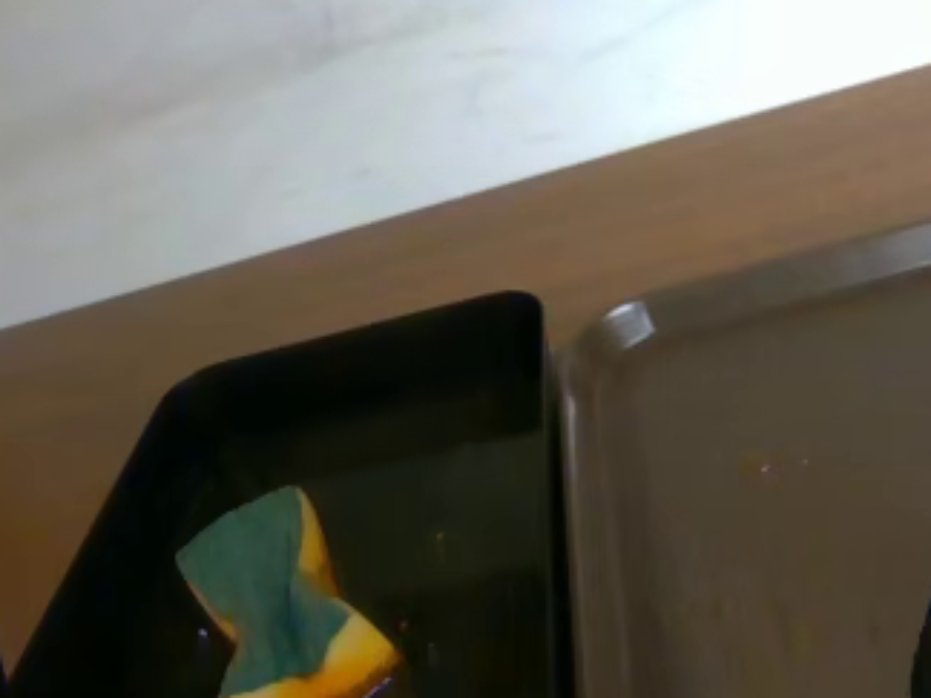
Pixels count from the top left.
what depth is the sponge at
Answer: 291 mm.
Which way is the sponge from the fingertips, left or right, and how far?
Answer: Left: 48 mm.
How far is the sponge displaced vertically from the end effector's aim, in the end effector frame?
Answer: Down: 151 mm.
